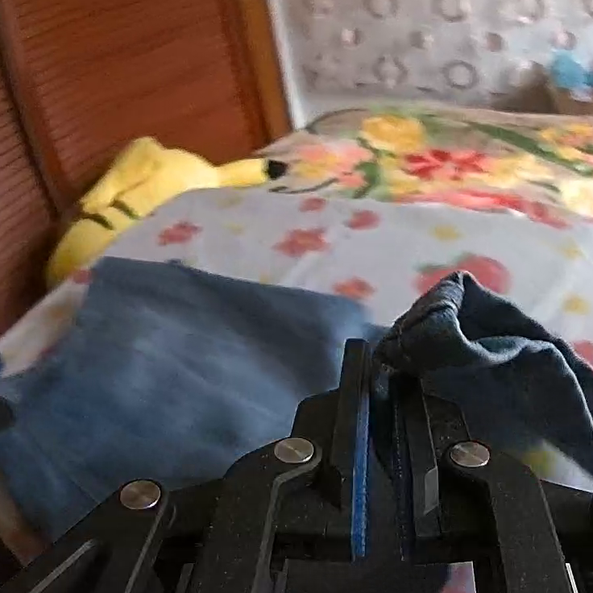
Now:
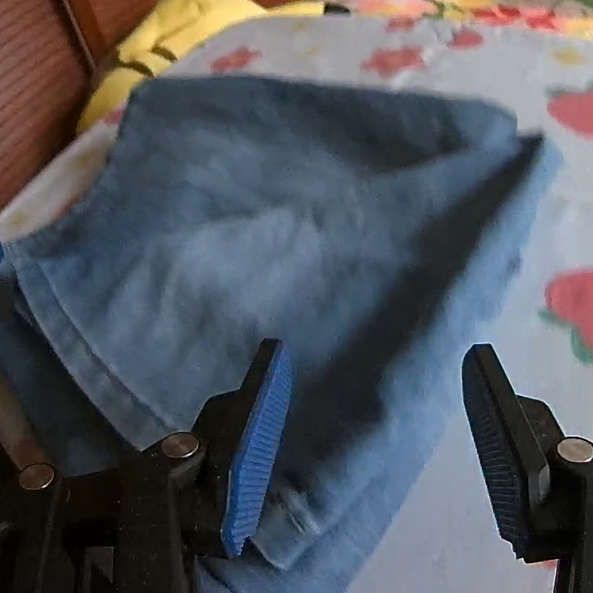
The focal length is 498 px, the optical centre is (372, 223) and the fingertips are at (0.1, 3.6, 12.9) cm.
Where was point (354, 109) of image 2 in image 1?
[254, 302]
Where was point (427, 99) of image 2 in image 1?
[309, 294]
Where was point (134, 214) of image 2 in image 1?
[99, 369]
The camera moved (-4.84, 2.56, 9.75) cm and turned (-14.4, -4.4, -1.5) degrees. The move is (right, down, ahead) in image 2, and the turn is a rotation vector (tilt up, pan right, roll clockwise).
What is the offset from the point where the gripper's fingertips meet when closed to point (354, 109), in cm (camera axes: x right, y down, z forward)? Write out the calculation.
In image 1: (254, 302)
Lens distortion: too large to triangulate
Depth by eye ≈ 25.3 cm
Right of the camera = (x - centre x) × depth / focal length = (354 - 372) × 25.3 / 498 = -0.9 cm
Down from the camera = (y - centre y) × depth / focal length = (109 - 223) × 25.3 / 498 = -5.8 cm
From the fingertips = (right, down, depth) - fingertips = (-0.9, -5.8, 25.3) - (0.1, 3.6, 12.9) = (-1.0, -9.4, 12.4) cm
Is that point where the fingertips would close? no
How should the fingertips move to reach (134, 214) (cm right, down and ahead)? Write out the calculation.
In image 1: (99, 369)
Lens distortion: too large to triangulate
Depth by eye ≈ 25.6 cm
Right of the camera ≈ -13.3 cm
Down from the camera ≈ -0.5 cm
From the fingertips = (right, down, depth) - fingertips = (-13.3, -0.5, 25.6) - (0.1, 3.6, 12.9) = (-13.4, -4.1, 12.7) cm
Is that point where the fingertips would close? no
